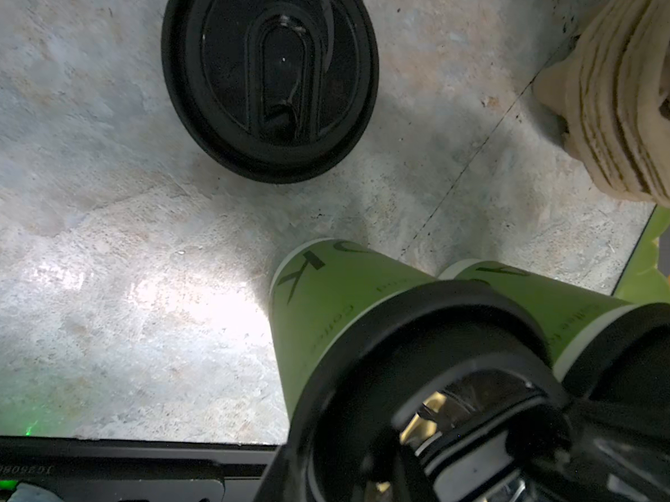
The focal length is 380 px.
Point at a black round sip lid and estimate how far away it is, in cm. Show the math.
Position in the image: (268, 36)
Edge pixels: (162, 57), (377, 57)
Size in the image = 377 - 162 = 215 px
Physical size ≈ 8.4 cm
Distance = focal length × physical size / size in the image = 380 × 8.4 / 215 = 14.8 cm
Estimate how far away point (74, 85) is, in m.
0.148
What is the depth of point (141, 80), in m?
0.155
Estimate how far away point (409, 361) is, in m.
0.092
